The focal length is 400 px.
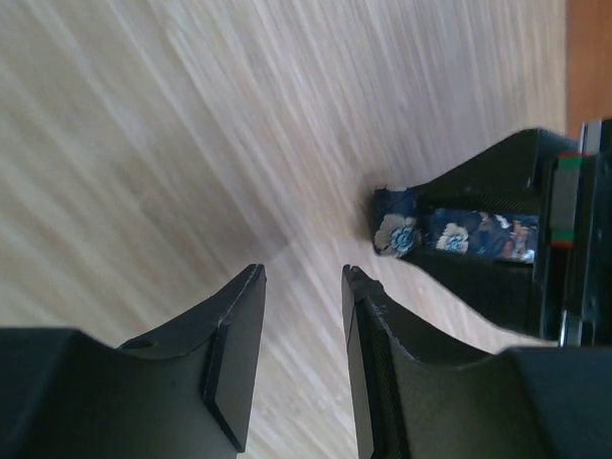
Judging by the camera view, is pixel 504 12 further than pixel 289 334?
Yes

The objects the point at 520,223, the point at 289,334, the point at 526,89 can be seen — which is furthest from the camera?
the point at 526,89

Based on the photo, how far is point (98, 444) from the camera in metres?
0.037

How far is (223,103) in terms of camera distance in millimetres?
136

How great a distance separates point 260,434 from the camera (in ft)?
0.603

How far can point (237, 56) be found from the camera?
0.135 meters

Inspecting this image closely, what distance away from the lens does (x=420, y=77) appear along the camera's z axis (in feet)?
0.634

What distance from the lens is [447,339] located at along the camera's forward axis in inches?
3.11

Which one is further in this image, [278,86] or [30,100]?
[278,86]

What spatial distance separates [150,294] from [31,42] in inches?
3.20

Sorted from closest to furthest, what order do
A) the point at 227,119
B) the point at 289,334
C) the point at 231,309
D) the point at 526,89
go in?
the point at 231,309
the point at 227,119
the point at 289,334
the point at 526,89

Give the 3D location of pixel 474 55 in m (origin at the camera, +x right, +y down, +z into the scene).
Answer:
(0.094, -0.097, 0.216)

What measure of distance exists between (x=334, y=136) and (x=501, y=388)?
0.143m

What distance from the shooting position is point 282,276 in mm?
171

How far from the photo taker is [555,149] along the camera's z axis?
0.131m

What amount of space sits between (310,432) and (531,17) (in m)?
0.279

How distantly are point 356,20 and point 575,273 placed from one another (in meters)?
0.125

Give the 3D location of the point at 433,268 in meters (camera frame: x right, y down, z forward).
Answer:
(0.053, 0.016, 0.165)

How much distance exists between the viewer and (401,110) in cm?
19.0

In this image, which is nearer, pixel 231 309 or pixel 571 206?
pixel 231 309

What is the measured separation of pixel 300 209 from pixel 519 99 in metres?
0.187

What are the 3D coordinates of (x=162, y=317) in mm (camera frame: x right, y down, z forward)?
(-52, 32, 142)
